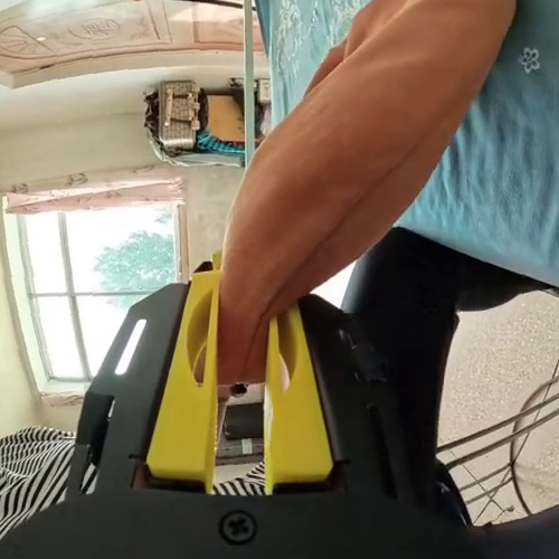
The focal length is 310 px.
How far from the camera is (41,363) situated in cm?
430.6

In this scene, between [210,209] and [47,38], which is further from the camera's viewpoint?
[210,209]

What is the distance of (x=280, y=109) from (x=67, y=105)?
128.95 inches

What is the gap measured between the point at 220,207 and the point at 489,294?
3866 mm

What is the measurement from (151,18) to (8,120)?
2.782 metres

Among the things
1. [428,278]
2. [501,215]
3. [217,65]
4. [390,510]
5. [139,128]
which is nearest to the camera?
[390,510]

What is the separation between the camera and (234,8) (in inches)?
64.81

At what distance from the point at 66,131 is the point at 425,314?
4555 millimetres

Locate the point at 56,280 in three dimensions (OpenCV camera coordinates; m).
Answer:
(-3.446, -0.010, 4.070)

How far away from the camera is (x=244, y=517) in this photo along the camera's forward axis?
0.046 metres

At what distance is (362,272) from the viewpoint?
1.747ft

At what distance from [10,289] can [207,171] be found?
3496mm

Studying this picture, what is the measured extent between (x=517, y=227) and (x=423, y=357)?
0.815 feet

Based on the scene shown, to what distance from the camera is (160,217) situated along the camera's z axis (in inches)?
161.34

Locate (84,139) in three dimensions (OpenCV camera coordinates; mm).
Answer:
(-2495, -1867, 3339)

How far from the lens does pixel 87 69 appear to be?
2155mm

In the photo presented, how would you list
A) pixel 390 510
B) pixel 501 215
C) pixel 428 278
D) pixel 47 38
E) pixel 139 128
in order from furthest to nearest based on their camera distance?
pixel 139 128 → pixel 47 38 → pixel 428 278 → pixel 501 215 → pixel 390 510

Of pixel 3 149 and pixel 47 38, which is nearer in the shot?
pixel 47 38

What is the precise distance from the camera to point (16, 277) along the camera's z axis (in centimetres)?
370.0

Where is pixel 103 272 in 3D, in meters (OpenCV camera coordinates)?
(-2.628, -0.123, 4.207)

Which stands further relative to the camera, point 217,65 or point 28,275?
point 28,275

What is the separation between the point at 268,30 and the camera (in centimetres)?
123.2

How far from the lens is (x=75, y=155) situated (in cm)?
337.2
